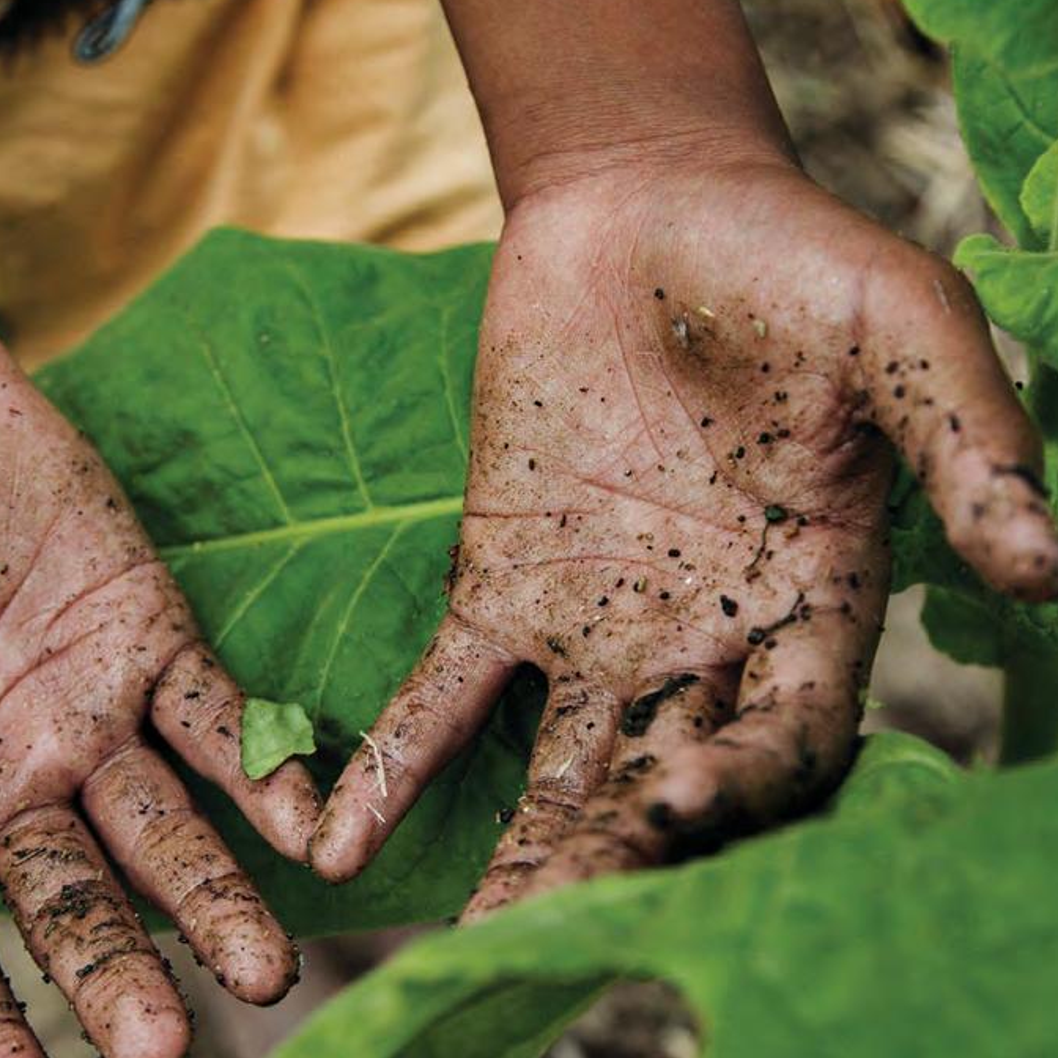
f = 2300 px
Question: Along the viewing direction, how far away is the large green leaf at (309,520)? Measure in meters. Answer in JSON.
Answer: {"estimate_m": 0.612}

